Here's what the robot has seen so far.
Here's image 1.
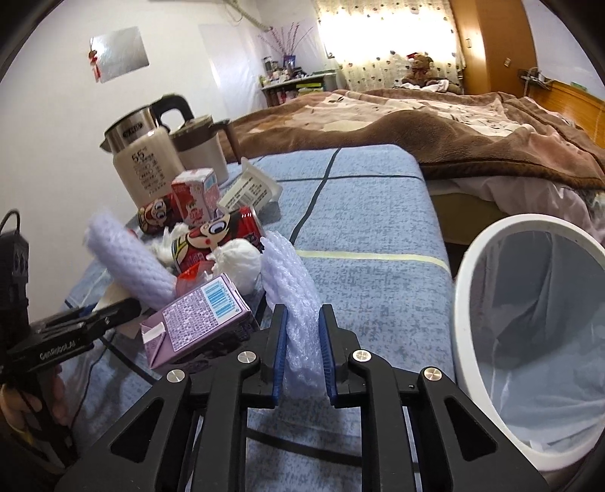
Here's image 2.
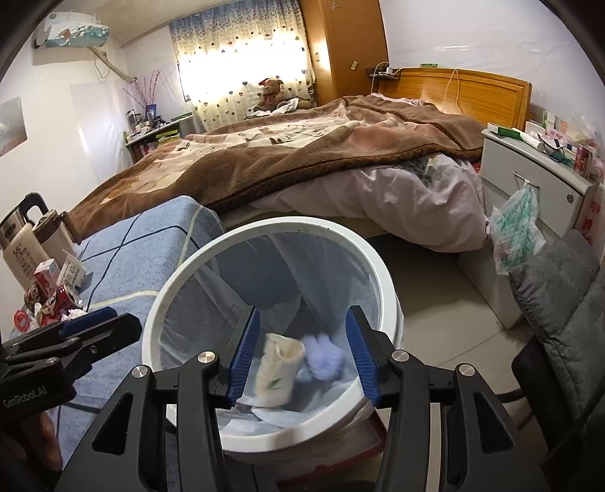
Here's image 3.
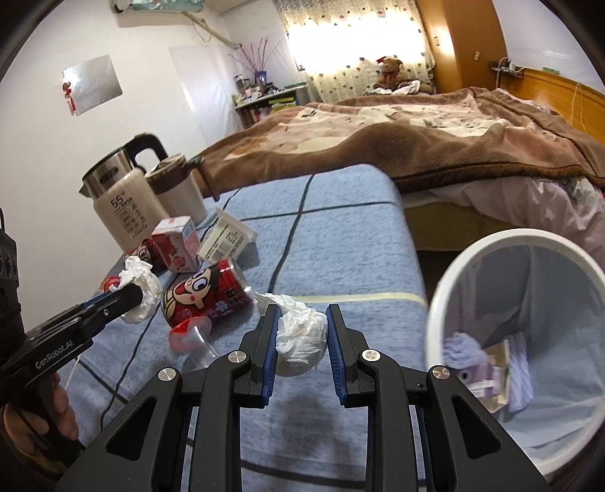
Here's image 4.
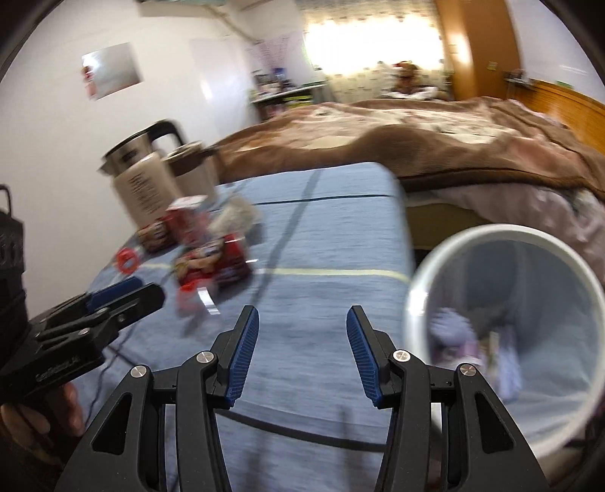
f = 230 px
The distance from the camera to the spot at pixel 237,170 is 64.6 cm.
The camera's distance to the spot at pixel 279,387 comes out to 15.4 cm.
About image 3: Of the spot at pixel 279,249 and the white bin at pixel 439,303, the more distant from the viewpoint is the spot at pixel 279,249.
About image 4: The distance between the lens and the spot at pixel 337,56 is 183.9 cm.
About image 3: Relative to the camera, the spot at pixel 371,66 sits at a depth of 179.7 cm.
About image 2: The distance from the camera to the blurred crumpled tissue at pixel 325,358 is 26.2 cm.
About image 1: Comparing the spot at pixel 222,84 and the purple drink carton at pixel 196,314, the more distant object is the spot at pixel 222,84.
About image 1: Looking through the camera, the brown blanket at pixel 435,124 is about 42.8 cm away.
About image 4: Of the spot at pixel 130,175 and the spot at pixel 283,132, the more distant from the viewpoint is the spot at pixel 283,132.
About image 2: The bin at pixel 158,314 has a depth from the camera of 20.9 cm.
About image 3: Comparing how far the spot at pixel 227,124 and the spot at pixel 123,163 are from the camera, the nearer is the spot at pixel 123,163.
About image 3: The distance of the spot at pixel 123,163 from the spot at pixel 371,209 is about 44.9 cm.
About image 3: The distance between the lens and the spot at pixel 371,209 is 29.5 cm.
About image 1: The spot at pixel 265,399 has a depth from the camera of 6.4 cm.
